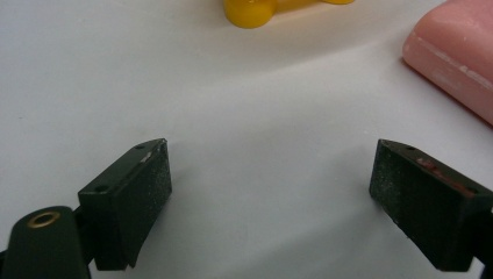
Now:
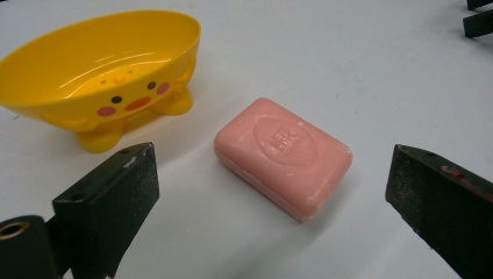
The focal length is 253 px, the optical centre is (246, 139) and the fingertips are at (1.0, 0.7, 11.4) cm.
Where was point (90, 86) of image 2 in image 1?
out of view
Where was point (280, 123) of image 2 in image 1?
out of view
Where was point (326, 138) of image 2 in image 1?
out of view
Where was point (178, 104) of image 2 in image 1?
out of view
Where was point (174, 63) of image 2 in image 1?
out of view
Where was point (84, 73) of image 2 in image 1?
out of view
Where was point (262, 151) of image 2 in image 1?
out of view
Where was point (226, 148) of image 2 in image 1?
[442, 30]
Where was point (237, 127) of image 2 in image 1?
[466, 4]
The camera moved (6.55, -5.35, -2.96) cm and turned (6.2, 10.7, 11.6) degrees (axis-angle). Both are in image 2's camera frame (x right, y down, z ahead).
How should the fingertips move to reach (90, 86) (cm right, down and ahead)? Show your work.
Same point in image 1: out of view, so can't triangulate
Depth ≈ 17.9 cm
Right of the camera ≈ -11.2 cm
Down from the camera ≈ -3.8 cm
From the fingertips = (right, down, depth) − fingertips = (-11.2, -3.8, 17.9) − (1.0, 0.7, 11.4) = (-12.2, -4.5, 6.5) cm
Between the fingers? no
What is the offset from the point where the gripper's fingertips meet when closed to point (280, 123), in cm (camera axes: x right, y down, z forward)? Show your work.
Same point in image 1: out of view, so can't triangulate
Depth ≈ 16.3 cm
Right of the camera = (x − centre x) × depth / focal length = (280 − 246) × 16.3 / 253 = 2.2 cm
Down from the camera = (y − centre y) × depth / focal length = (123 − 139) × 16.3 / 253 = -1.0 cm
From the fingertips = (right, down, depth) − fingertips = (2.2, -1.0, 16.3) − (1.0, 0.7, 11.4) = (1.2, -1.7, 4.9) cm
Between the fingers? no
